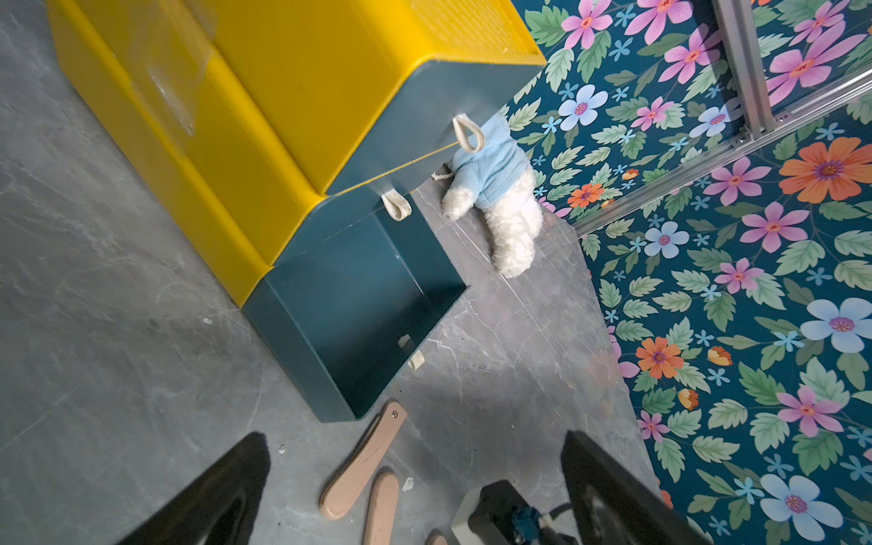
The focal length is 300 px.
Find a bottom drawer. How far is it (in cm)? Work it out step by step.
Pixel: (370, 288)
Opposite edges: (283, 366), (445, 254)
Apparent size = sqrt((445 - 283)^2 + (366 - 254)^2) = 197 px
Real size: about 19.4 cm
Depth = focal length * real size / apparent size = 300 * 19.4 / 197 = 29.5 cm
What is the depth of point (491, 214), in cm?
49.4
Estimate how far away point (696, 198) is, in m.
0.73
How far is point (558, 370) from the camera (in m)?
0.53
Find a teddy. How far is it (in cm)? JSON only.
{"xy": [495, 178], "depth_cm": 46.6}
